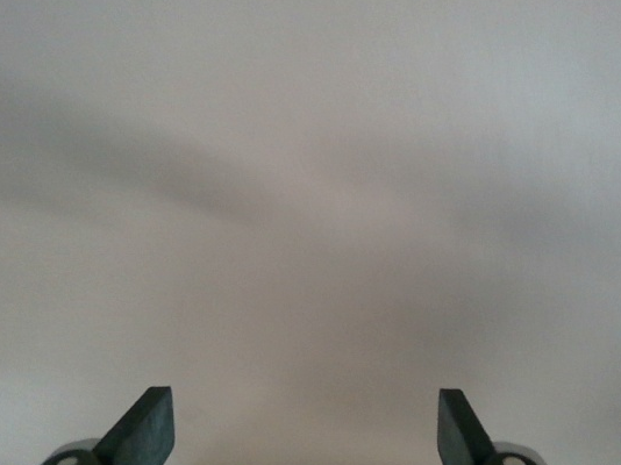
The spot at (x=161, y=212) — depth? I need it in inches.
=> 12.4 inches
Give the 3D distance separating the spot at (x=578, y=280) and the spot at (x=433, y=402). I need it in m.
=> 0.163 meters
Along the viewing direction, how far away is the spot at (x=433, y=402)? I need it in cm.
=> 39.7 centimeters
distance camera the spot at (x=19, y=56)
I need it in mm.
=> 275 millimeters
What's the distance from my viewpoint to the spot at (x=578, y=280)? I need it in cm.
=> 35.2 centimeters
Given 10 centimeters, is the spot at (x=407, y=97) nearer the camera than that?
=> No
